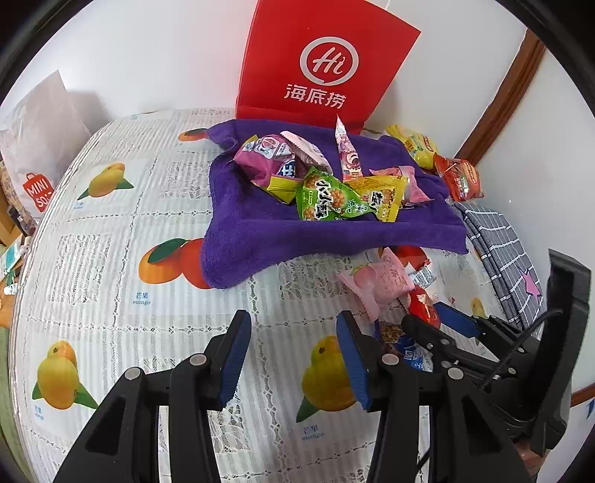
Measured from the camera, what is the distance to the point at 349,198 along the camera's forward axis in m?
0.218

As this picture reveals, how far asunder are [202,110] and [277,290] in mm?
381

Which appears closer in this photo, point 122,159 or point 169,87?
point 122,159

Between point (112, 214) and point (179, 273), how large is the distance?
0.118 meters

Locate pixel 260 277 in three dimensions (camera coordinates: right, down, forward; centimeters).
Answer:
(-2.9, 1.7, 19.7)

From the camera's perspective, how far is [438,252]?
0.915 feet

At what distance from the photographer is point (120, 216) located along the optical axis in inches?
7.50

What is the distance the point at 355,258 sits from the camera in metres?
0.232

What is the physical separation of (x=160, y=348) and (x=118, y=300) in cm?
5.8

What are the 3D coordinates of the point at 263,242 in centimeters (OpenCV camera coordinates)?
(-2.5, -1.3, 18.7)

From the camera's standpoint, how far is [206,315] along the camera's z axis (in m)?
0.167

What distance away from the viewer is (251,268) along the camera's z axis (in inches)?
7.58

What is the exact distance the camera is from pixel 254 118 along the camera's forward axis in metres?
0.306

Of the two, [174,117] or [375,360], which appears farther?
[174,117]

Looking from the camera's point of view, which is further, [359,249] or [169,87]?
[169,87]

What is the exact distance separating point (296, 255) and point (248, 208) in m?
0.061

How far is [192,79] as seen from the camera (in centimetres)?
29.4

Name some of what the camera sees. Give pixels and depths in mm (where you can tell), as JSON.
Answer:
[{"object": "yellow packet", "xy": [387, 193], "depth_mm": 249}, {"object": "purple-pink bag", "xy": [260, 156], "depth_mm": 198}, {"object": "white Miniso bag", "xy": [37, 149]}, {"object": "red paper bag", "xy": [327, 60]}, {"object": "purple towel", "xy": [298, 238], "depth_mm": 199}, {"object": "green packet", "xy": [324, 197], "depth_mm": 214}]
